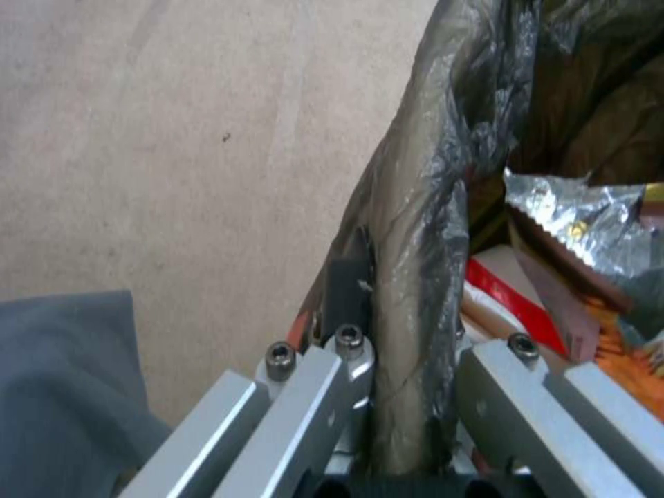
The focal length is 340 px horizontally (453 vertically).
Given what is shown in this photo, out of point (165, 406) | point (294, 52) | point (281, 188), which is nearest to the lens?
point (165, 406)

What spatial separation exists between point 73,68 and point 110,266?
1.710 feet

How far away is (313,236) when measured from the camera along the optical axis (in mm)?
588

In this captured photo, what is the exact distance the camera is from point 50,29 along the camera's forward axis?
90.6 centimetres

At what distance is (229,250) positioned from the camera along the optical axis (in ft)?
1.886

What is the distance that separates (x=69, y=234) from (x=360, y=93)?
0.612 meters

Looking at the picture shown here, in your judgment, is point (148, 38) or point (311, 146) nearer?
point (311, 146)

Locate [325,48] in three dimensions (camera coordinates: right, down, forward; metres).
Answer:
(-0.015, -0.384, 0.841)

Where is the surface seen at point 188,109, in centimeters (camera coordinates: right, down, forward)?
(-31.9, -23.7, 74.3)

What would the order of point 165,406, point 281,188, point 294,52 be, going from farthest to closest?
point 294,52 → point 281,188 → point 165,406

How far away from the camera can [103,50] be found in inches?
33.62

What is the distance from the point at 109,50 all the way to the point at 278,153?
55.2 cm

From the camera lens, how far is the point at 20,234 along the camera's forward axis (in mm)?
523

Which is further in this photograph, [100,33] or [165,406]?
[100,33]

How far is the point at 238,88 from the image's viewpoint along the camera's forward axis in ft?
2.541

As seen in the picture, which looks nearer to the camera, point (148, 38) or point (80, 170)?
point (80, 170)

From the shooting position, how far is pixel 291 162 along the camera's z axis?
667mm

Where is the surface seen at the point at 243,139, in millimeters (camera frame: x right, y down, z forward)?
(-184, -175, 698)

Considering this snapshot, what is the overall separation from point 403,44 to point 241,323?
664mm

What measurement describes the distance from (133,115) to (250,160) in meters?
0.298

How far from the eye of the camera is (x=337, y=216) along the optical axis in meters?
0.605

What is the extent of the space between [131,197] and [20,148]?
30.0cm

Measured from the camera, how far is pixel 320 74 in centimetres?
79.6
